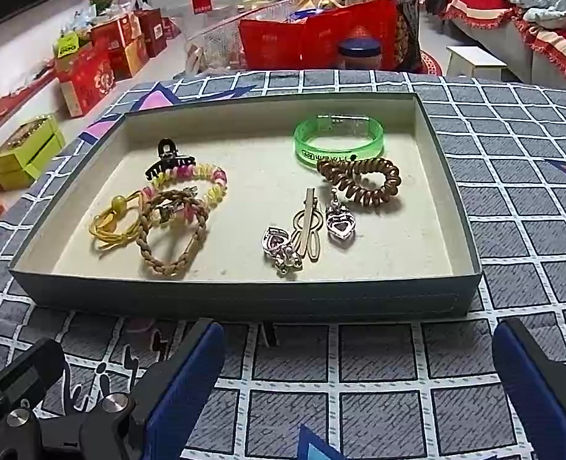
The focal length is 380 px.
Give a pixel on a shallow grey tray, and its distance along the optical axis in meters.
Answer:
(242, 291), 0.182 meters

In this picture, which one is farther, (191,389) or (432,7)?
(432,7)

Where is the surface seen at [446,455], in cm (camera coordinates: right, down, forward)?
(6.6, 10.0, 13.4)

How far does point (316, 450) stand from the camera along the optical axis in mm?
148

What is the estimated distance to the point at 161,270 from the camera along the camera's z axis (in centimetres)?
23.0

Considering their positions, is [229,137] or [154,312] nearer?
[154,312]

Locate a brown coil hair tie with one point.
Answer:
[360,177]

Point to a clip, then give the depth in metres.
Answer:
(305, 229), 0.241 metres

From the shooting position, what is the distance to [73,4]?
7.311ft

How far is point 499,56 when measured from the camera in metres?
1.502

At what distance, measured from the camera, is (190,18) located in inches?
33.08

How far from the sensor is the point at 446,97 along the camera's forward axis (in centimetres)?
37.7

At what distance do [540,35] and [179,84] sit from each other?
135.0cm

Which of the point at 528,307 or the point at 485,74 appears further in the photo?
the point at 485,74

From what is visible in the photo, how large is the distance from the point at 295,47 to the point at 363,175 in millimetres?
519

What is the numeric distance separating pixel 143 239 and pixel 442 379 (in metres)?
0.193

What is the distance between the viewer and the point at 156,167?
303 mm

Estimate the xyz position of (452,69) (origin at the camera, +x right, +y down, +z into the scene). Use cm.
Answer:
(78.0, -77.6, 157.7)

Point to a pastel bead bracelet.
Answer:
(200, 172)

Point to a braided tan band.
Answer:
(170, 236)

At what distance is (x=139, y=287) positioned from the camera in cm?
19.0

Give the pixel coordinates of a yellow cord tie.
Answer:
[116,213]

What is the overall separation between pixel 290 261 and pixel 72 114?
224.6 centimetres
